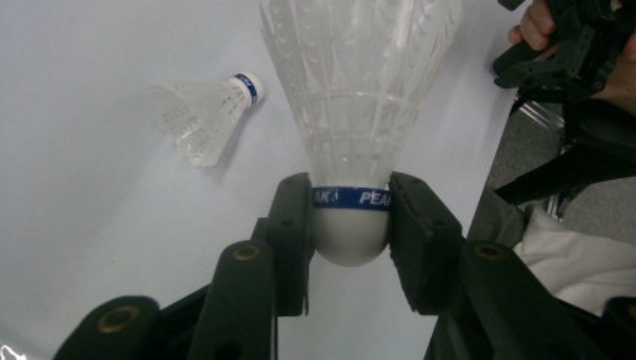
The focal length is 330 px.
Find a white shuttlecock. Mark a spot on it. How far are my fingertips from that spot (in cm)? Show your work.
Where the fingertips would meet: pixel (346, 201), depth ~ 11.4 cm
White shuttlecock: pixel (200, 107), depth ~ 19.4 cm
Ahead = object depth - fingertip depth = 19.4 - 11.4 = 8.0 cm
Right of the fingertips ~ -8.0 cm
Down from the fingertips ~ -5.1 cm
Distance = sqrt(ahead**2 + right**2 + down**2) = sqrt(8.0**2 + (-8.0)**2 + (-5.1)**2) = 12.4 cm
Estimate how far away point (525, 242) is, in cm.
44.0
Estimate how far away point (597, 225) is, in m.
1.289
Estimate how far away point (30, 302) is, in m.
0.195
